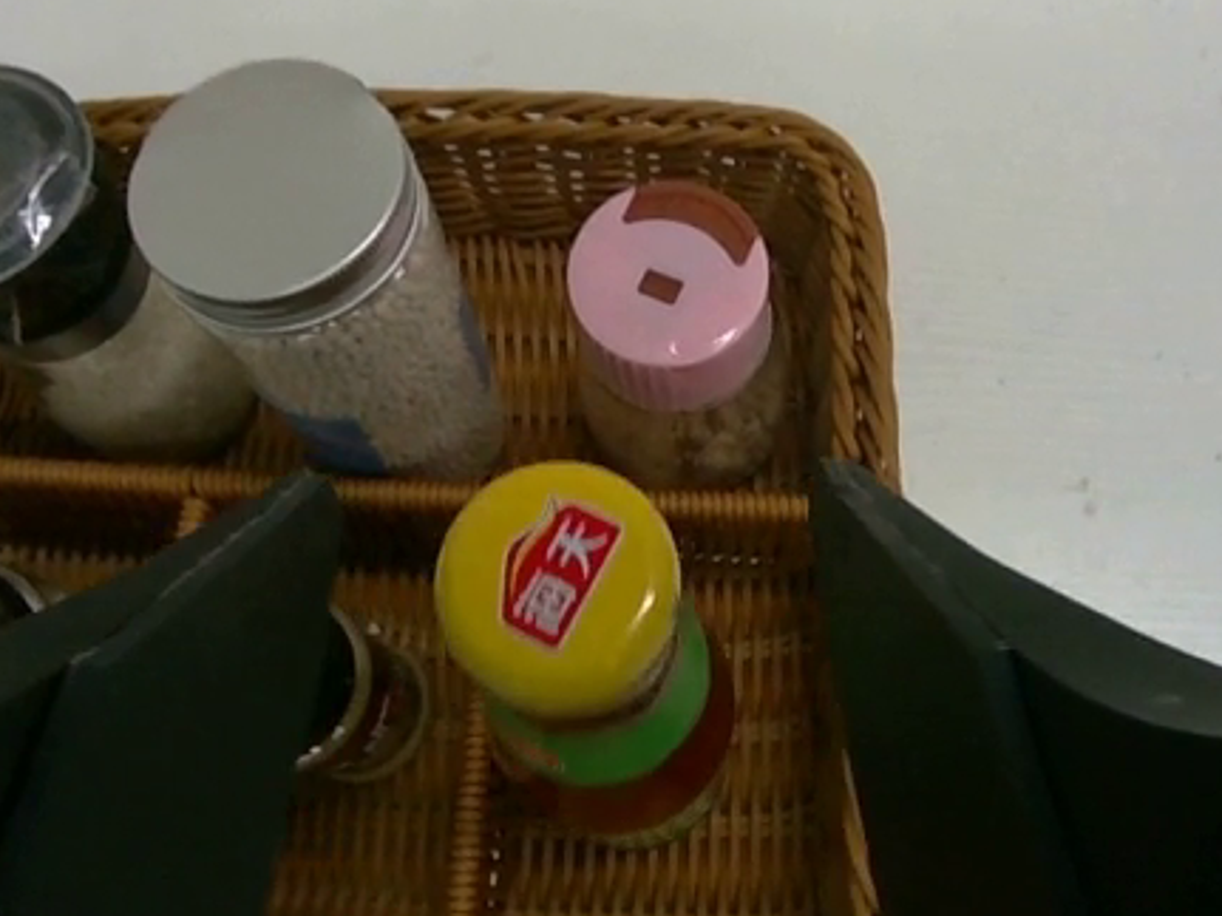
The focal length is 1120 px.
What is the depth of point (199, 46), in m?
0.439
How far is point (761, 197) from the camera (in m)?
0.354
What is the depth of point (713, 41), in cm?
42.8
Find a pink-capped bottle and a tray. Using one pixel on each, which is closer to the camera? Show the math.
Pink-capped bottle: pixel (681, 347), depth ≈ 24.9 cm
Tray: pixel (557, 914), depth ≈ 29.8 cm
Comparison: 24.9 < 29.8
Answer: pink-capped bottle
